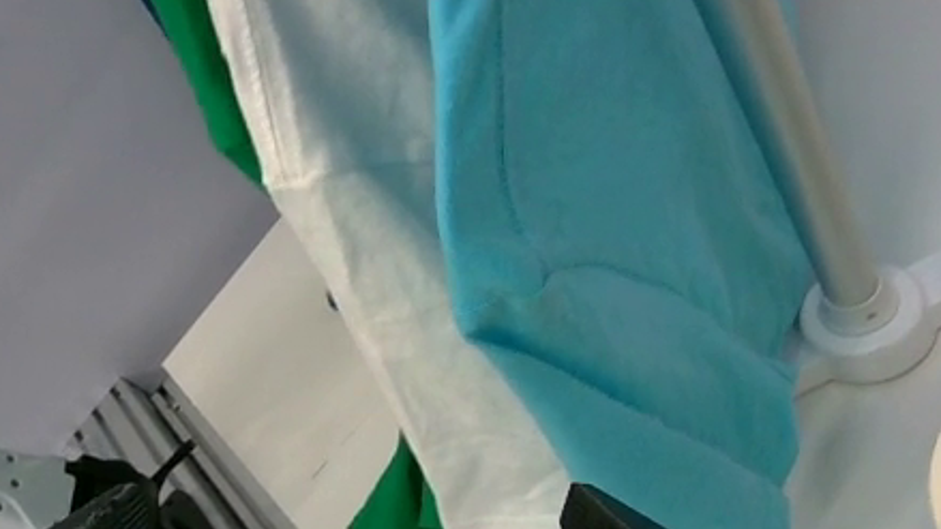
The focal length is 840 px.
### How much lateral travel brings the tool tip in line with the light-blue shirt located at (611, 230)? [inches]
3.2 in to the right, approximately.

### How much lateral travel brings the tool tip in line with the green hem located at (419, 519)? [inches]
1.5 in to the right, approximately.

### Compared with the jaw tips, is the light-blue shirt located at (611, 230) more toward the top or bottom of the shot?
The light-blue shirt located at (611, 230) is nearer the top of the shot than the jaw tips.

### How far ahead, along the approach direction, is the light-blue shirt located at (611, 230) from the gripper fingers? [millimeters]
Approximately 125 mm.

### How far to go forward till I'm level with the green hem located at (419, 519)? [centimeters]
Approximately 19.4 cm.

